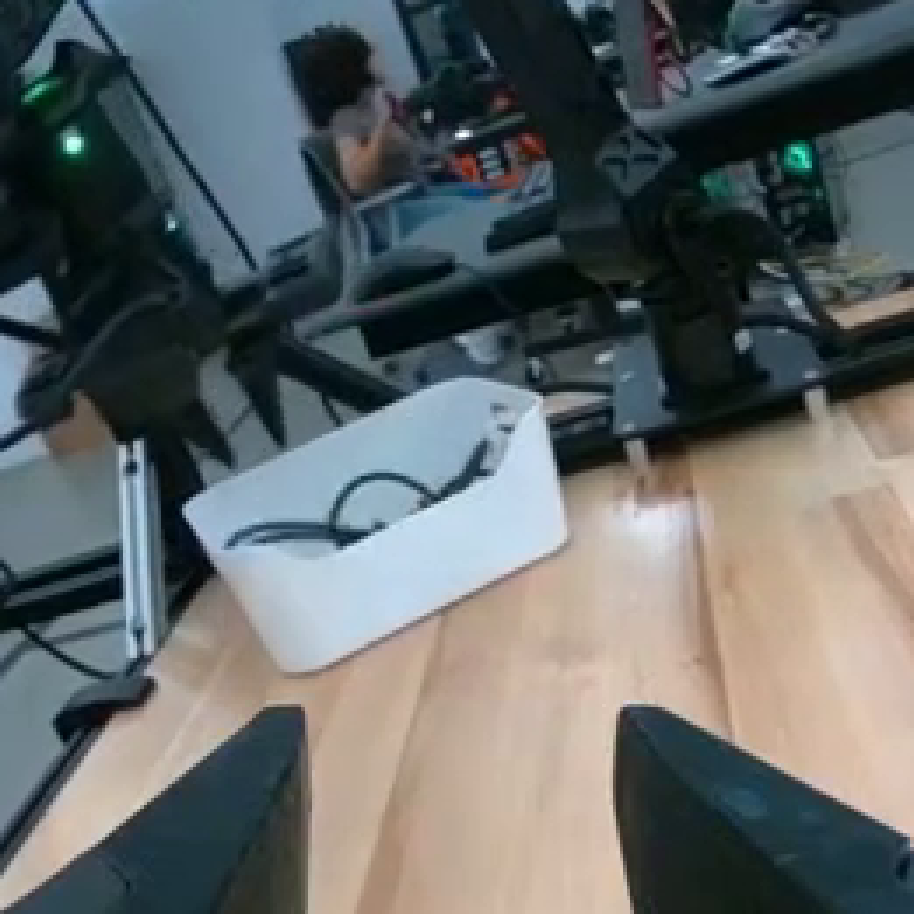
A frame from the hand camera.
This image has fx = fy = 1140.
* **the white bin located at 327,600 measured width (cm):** 18.3
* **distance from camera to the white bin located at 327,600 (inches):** 22.8
